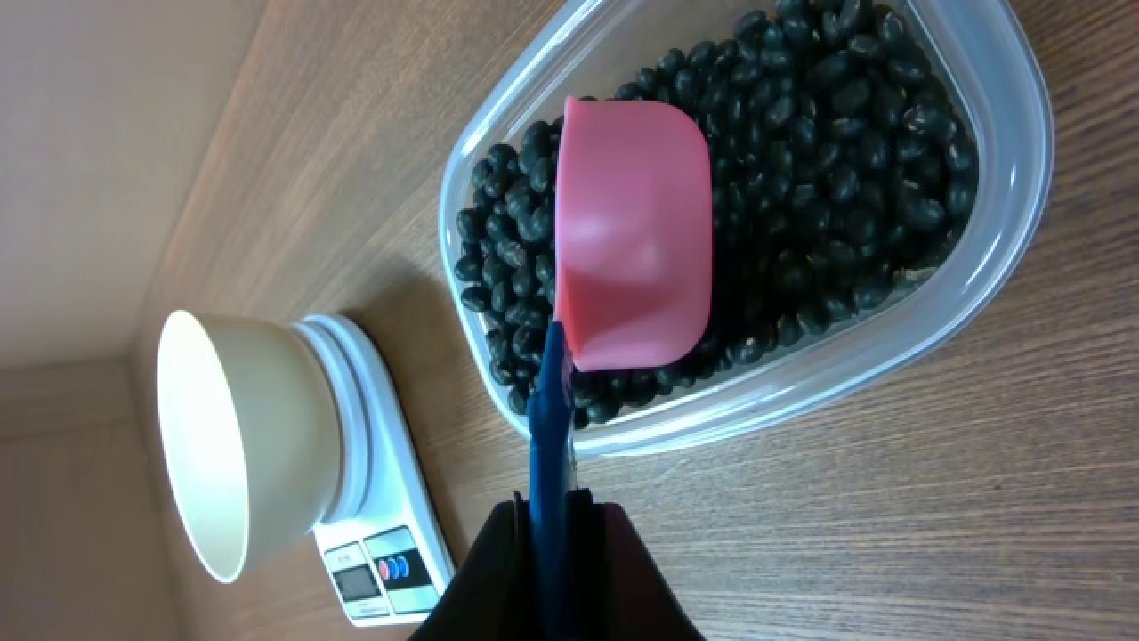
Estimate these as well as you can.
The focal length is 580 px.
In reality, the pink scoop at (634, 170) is 1.4 in wide.
